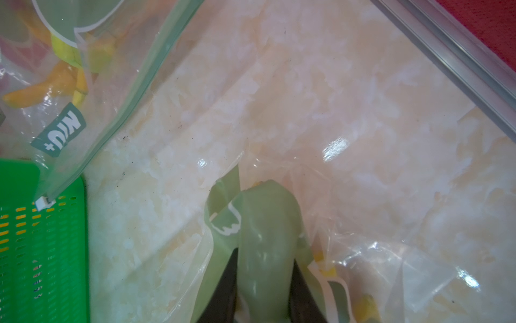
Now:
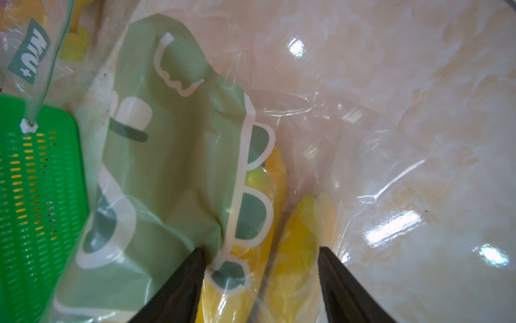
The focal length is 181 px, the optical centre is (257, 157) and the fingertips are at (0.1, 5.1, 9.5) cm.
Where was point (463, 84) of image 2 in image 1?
[476, 192]
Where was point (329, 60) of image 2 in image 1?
[359, 157]
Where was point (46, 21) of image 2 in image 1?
[83, 104]
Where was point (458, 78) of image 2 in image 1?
[472, 187]
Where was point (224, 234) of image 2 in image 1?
out of view
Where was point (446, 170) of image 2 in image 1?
[468, 266]
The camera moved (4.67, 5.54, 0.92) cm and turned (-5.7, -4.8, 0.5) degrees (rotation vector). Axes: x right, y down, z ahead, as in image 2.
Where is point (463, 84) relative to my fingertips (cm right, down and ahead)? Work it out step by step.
Match in image 1: (476, 192)
Lens distortion: small
With the camera's turn undone = (476, 192) rotated by (5.7, 4.8, -0.5) degrees = (514, 174)
Shift in y = 174 - 84 = 90 px
Pixels from centre = 174 - 157 = 17 px
Depth = (focal length * move down - pixels from centre * move ahead) / shift = (181 * 5.54 - 17 * 0.92) / 90 = (1002.74 - 15.64) / 90 = 987.1 / 90 = 11.0 cm
Right of the camera ≈ 12.5 cm
Down from the camera ≈ -4.1 cm
Offset = (right, down, depth) - fingertips = (12.5, -4.1, 11.0) - (0.1, 5.1, 9.5) = (12.4, -9.2, 1.5) cm
Between the fingers? no
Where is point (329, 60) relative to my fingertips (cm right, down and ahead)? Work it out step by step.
Match in image 1: (359, 157)
Lens distortion: small, but non-square pixels can throw off triangulation
Depth by eye ≈ 14.4 cm
Right of the camera ≈ 5.7 cm
Down from the camera ≈ -7.2 cm
Offset = (right, down, depth) - fingertips = (5.7, -7.2, 14.4) - (0.1, 5.1, 9.5) = (5.6, -12.3, 4.9) cm
Between the fingers? no
